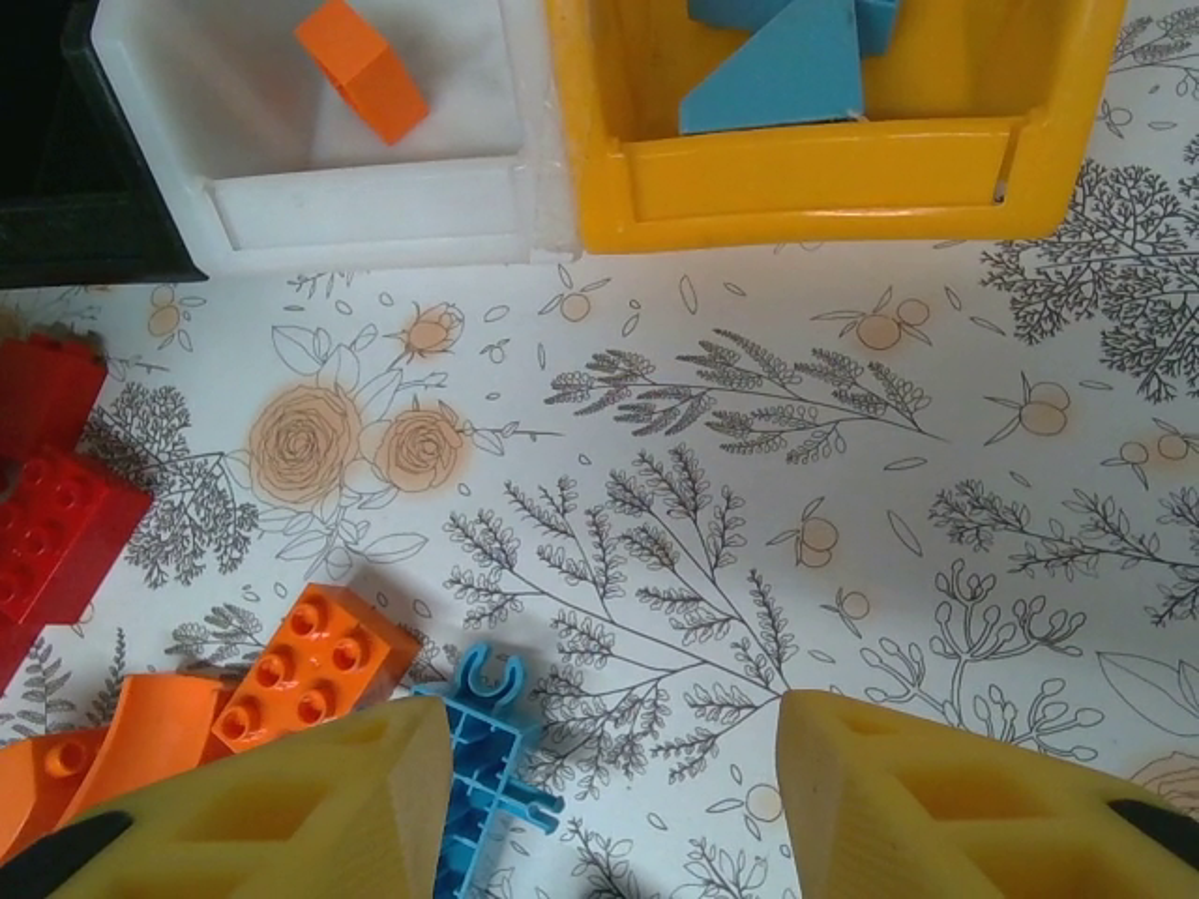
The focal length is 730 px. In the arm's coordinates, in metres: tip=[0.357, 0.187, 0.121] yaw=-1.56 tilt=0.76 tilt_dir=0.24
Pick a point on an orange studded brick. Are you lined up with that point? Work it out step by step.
Orange studded brick: at (310, 665)
Spot straight below the gripper: (696, 696)
Gap right in the image ~ -0.101 m
Gap up in the image ~ 0.010 m
Image right, in the arm's axes = (cos(yaw), sin(yaw)) = (cos(-1.56), sin(-1.56)) = (0.011, -1.000)
Image up, in the arm's axes = (-sin(yaw), cos(yaw)) = (1.000, 0.011)
Move = gap right * image right + gap up * image up = -0.101 * (0.011, -1.000) + 0.010 * (1.000, 0.011) = (0.009, 0.101) m
Goal = tip + move = (0.357, 0.187) + (0.009, 0.101) = (0.366, 0.288) m
Distance to move = sqrt(0.009**2 + 0.101**2) = 0.101 m
Lined up (within 0.02 m)? 0.101 >= 0.02, so no
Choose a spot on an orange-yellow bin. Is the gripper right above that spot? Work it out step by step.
Orange-yellow bin: at (825, 178)
Spot straight below the gripper: (696, 696)
Gap right in the image ~ 0.043 m
Gap up in the image ~ 0.122 m
Image right, in the arm's axes = (cos(yaw), sin(yaw)) = (cos(-1.56), sin(-1.56)) = (0.011, -1.000)
Image up, in the arm's axes = (-sin(yaw), cos(yaw)) = (1.000, 0.011)
Move = gap right * image right + gap up * image up = 0.043 * (0.011, -1.000) + 0.122 * (1.000, 0.011) = (0.122, -0.042) m
Goal = tip + move = (0.357, 0.187) + (0.122, -0.042) = (0.479, 0.145) m
Distance to move = sqrt(0.122**2 + (-0.042)**2) = 0.129 m
Lined up (within 0.02 m)? 0.129 >= 0.02, so no
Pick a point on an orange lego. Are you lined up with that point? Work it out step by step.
Orange lego: at (362, 66)
Spot straight below the gripper: (696, 696)
Gap right in the image ~ -0.089 m
Gap up in the image ~ 0.189 m
Image right, in the arm's axes = (cos(yaw), sin(yaw)) = (cos(-1.56), sin(-1.56)) = (0.011, -1.000)
Image up, in the arm's axes = (-sin(yaw), cos(yaw)) = (1.000, 0.011)
Move = gap right * image right + gap up * image up = -0.089 * (0.011, -1.000) + 0.189 * (1.000, 0.011) = (0.188, 0.091) m
Goal = tip + move = (0.357, 0.187) + (0.188, 0.091) = (0.545, 0.278) m
Distance to move = sqrt(0.188**2 + 0.091**2) = 0.209 m
Lined up (within 0.02 m)? 0.209 >= 0.02, so no
